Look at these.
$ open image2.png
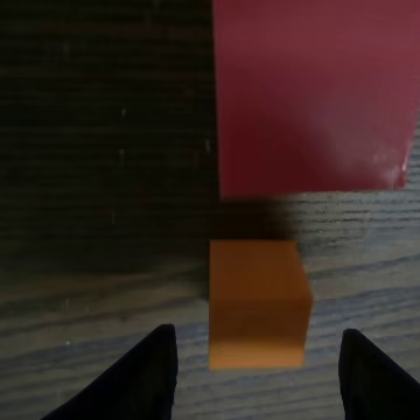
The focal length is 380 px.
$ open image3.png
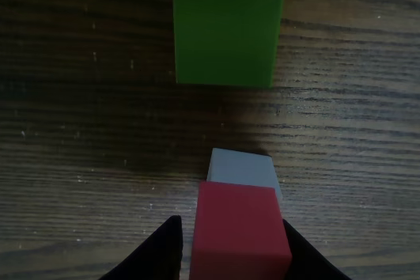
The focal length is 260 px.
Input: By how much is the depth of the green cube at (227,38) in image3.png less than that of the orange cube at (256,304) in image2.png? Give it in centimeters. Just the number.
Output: 2.7
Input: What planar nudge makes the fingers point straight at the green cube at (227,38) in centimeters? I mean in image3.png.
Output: right by 0.1; up by 6.9
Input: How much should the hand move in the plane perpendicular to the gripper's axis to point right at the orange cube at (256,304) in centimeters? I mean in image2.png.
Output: right by 0.0; up by 1.5
